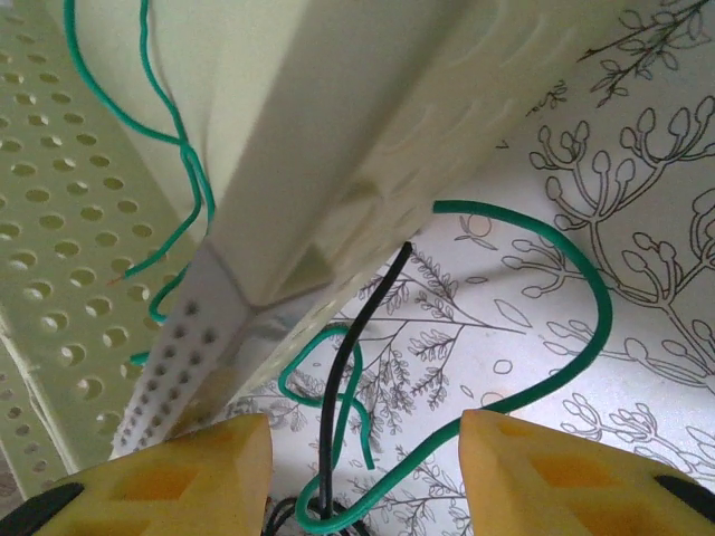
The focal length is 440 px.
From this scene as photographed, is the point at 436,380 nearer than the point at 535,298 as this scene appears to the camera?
No

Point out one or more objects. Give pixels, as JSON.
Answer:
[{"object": "green cable", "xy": [603, 303]}]

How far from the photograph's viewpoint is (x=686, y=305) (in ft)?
0.30

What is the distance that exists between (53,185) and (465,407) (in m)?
0.20

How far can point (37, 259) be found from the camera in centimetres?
17.3

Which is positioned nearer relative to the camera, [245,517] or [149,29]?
[245,517]

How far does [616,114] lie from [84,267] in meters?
0.19

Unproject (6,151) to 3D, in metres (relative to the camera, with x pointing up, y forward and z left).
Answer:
(0.052, 0.193, 0.159)

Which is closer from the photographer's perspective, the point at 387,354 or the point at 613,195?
the point at 613,195

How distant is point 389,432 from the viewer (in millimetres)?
164

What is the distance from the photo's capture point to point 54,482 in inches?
12.00

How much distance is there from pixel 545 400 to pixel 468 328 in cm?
2.8

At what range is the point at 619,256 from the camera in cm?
9.7

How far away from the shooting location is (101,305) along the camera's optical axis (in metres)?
0.18

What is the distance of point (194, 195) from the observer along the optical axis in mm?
195

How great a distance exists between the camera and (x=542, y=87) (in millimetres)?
87

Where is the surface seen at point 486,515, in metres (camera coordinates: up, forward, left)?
(-0.044, 0.076, -0.022)
